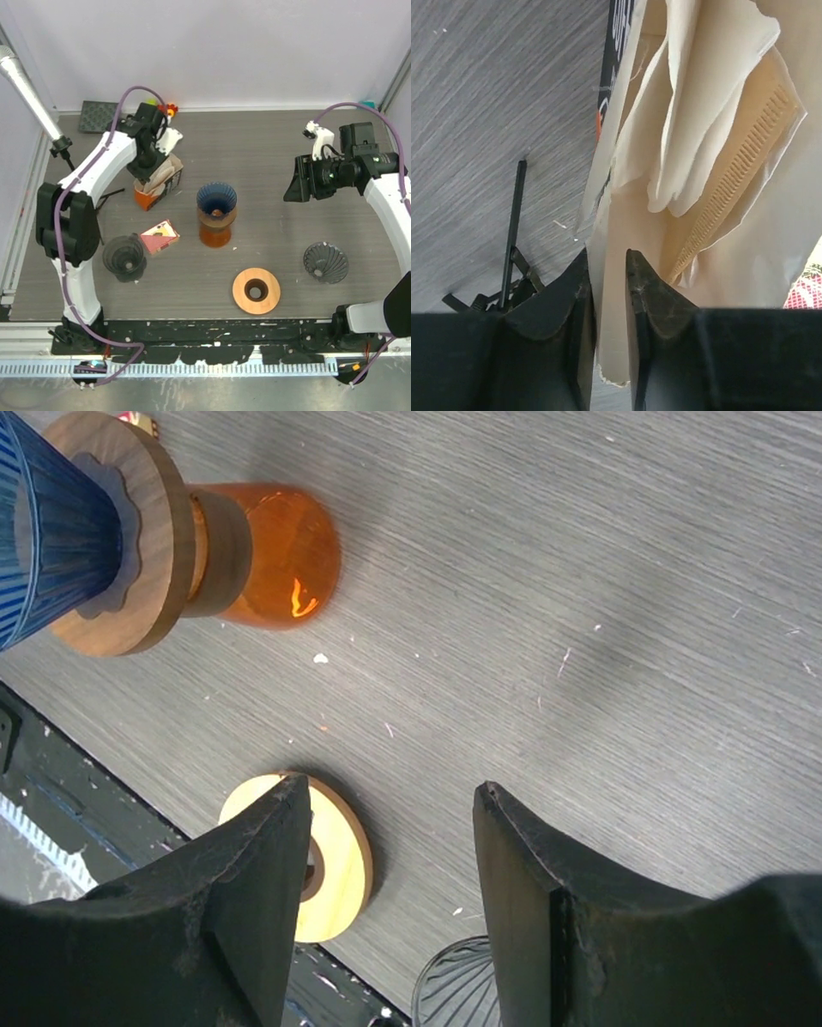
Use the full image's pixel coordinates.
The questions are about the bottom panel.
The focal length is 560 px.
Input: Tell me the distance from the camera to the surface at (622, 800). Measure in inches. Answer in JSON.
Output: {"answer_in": 11.9}
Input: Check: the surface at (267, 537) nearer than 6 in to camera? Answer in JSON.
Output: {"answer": false}
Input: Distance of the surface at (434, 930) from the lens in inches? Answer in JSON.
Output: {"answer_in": 14.4}
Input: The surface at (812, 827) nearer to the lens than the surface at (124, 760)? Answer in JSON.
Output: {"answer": true}
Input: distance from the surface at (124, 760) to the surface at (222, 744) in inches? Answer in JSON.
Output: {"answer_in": 4.4}
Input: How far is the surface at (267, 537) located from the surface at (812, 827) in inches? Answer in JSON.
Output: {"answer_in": 12.1}
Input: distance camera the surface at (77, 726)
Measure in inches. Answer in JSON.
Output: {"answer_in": 18.7}
